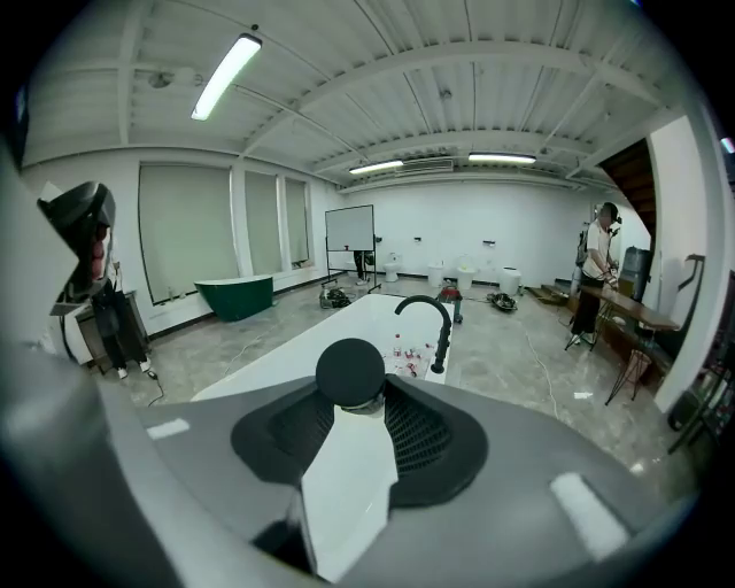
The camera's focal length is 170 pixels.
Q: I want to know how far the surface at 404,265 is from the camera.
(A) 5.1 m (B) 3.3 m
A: A
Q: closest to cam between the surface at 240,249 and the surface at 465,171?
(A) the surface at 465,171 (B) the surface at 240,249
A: B
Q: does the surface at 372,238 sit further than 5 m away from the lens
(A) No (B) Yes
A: A
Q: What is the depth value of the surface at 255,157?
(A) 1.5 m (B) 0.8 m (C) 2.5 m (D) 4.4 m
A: C
